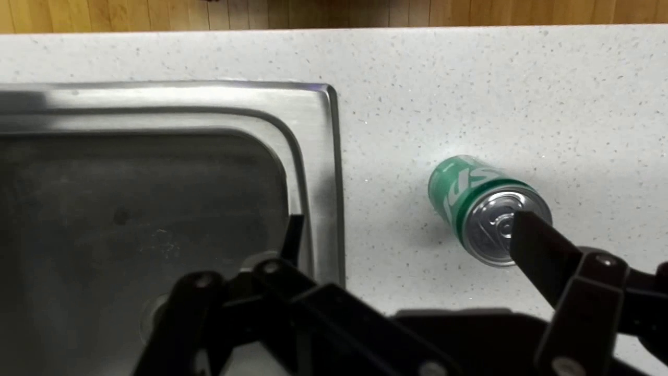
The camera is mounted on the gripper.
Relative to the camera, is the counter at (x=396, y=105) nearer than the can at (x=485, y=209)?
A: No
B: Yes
A
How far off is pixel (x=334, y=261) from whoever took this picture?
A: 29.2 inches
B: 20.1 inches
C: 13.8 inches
C
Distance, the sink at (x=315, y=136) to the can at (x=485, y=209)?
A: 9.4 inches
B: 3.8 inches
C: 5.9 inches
C
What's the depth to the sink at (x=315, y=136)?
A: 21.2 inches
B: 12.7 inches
B
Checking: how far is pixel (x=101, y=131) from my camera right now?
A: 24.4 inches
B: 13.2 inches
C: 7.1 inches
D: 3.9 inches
B
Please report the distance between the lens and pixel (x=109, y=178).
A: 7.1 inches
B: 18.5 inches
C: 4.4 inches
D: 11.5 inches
B
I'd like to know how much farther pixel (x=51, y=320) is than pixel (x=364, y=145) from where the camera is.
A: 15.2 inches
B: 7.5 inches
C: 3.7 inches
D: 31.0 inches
B
